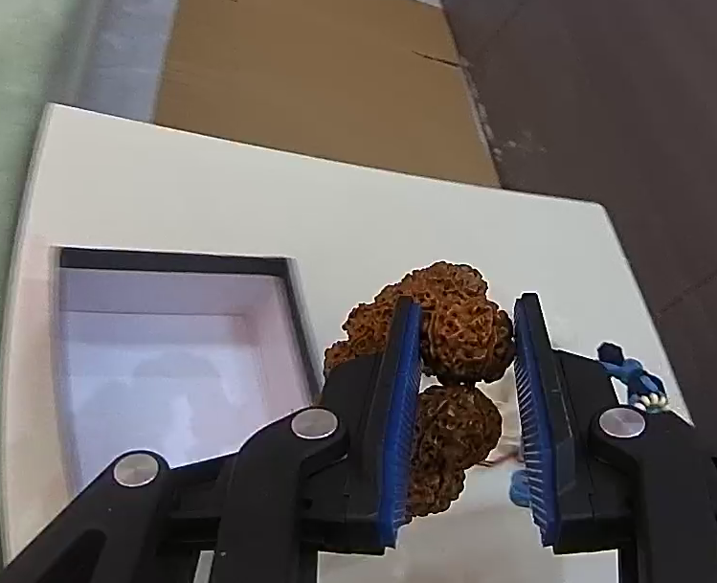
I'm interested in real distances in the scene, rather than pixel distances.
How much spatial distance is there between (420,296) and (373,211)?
25.5 centimetres

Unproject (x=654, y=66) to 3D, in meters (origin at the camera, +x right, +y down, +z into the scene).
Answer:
(0.483, -0.359, 0.826)

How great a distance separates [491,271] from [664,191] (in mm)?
576

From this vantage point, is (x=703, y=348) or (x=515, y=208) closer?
(x=515, y=208)

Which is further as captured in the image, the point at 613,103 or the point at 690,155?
the point at 613,103

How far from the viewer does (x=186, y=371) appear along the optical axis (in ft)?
0.895

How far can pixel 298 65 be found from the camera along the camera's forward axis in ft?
3.588

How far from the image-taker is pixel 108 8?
93.7 centimetres

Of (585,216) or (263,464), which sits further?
(585,216)

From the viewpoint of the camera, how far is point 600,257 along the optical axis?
0.456 metres

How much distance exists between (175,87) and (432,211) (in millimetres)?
706

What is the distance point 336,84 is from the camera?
111.0cm

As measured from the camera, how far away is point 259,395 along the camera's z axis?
28.4cm

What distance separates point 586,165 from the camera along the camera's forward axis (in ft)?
3.165

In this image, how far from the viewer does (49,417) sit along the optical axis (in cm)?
23.5

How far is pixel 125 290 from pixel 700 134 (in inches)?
32.47

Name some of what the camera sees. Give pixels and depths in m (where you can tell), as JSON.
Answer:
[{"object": "brown bead bracelet", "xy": [442, 317]}, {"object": "open box", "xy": [156, 374], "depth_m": 0.265}]

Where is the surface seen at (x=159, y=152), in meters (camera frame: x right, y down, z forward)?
(-0.118, -0.075, 0.325)
